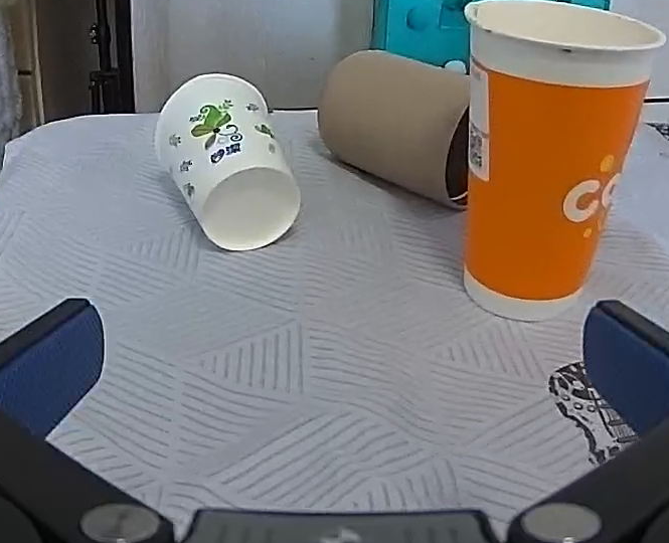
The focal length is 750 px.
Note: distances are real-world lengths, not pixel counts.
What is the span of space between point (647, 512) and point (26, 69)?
118.0cm

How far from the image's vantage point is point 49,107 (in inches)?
45.46

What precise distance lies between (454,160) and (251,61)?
25.96 inches

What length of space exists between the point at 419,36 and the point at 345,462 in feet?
2.280

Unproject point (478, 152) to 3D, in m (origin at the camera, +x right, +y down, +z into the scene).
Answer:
(0.061, -0.050, 0.312)

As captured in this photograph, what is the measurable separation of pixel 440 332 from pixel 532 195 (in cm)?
7.3

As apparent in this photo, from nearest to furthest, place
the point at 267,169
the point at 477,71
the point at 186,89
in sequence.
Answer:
the point at 477,71, the point at 267,169, the point at 186,89

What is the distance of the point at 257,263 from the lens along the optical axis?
1.219 feet

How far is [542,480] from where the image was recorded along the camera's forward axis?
252 mm

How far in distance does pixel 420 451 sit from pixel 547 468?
0.152 ft

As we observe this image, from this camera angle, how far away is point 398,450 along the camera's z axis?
0.871ft

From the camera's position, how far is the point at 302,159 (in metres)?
0.474

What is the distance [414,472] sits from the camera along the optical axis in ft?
0.843

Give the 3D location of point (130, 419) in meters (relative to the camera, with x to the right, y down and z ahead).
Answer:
(-0.075, 0.057, 0.270)

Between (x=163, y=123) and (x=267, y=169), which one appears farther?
(x=163, y=123)

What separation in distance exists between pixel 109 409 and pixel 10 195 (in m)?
0.194

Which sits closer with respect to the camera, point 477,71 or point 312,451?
point 312,451

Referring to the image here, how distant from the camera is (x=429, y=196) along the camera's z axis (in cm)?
42.6

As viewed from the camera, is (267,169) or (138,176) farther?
(138,176)

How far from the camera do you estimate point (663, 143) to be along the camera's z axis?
54.0 centimetres

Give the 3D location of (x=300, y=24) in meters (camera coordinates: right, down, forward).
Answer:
(-0.048, -0.344, 1.012)

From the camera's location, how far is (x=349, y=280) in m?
0.363

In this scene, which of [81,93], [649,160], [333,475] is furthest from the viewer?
[81,93]
